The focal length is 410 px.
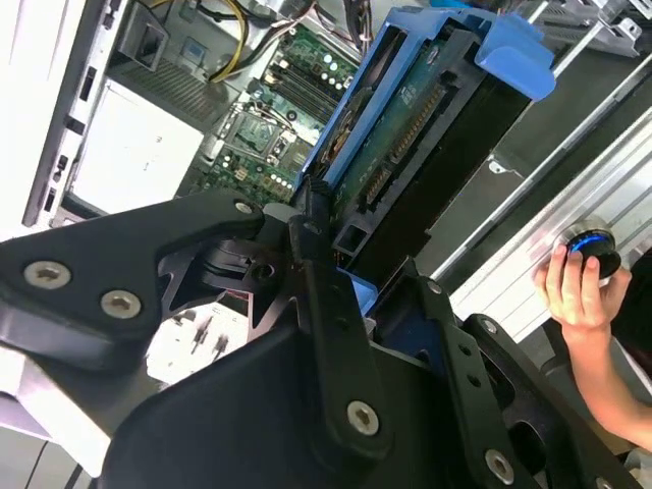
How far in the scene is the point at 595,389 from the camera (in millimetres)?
662

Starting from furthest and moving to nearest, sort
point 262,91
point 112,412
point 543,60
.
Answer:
point 262,91
point 543,60
point 112,412

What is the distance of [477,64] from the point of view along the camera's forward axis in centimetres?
9.4

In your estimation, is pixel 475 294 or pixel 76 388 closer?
pixel 76 388

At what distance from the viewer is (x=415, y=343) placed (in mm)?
105

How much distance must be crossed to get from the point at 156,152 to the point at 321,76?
0.625 feet

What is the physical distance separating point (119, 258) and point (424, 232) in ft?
0.268

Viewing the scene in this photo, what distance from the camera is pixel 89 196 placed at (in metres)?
0.348

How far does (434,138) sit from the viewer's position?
0.348 feet

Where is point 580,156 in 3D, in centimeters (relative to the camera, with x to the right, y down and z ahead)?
(19.4, -6.5, 30.3)

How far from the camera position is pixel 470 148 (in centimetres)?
10.6

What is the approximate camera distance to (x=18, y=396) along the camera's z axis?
0.220ft

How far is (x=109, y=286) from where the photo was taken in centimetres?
6.8

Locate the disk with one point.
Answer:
(408, 143)

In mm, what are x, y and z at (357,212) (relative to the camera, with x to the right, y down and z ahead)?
(10, -9, 119)

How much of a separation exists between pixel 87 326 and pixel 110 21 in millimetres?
282

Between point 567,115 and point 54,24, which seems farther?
point 567,115

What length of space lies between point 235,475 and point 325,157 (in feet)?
0.452
